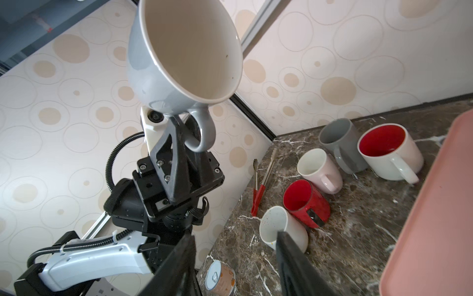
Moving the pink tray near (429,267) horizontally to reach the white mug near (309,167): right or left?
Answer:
left
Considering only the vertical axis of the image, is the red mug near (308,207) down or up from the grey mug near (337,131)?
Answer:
down
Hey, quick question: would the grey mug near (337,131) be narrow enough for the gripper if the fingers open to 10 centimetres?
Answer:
Yep.
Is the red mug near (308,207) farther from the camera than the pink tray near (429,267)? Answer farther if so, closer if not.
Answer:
farther
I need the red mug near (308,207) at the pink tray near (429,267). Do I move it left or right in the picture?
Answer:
right
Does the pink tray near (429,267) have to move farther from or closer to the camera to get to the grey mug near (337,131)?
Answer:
farther
